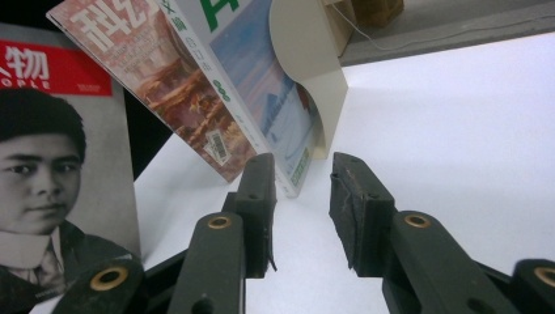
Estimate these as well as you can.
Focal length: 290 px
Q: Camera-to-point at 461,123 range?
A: 28.4 centimeters.
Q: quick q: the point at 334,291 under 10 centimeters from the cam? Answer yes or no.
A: No.
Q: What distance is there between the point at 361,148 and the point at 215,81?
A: 18.2 centimeters.
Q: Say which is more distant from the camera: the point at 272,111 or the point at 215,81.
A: The point at 272,111.
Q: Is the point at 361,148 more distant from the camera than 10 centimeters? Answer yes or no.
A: Yes.
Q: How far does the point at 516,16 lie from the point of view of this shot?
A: 132.4 centimeters.
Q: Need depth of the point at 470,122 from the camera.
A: 28.0 centimeters.
